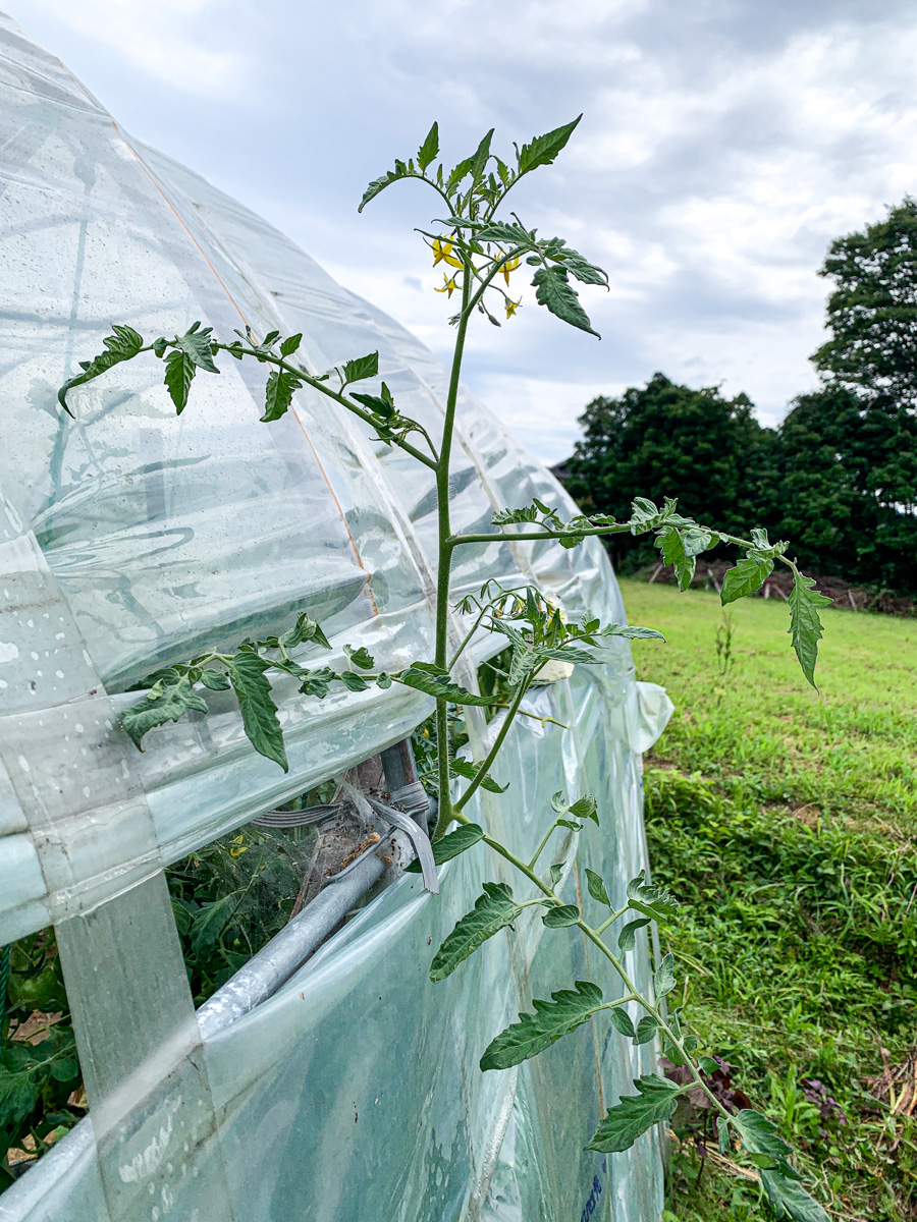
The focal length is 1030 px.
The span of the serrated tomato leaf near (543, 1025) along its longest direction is 9.3 cm.
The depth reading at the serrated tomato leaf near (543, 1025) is 67.3 cm.
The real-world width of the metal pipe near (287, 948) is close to 2.6 cm.
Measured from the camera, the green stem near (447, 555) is 73.8 cm away.
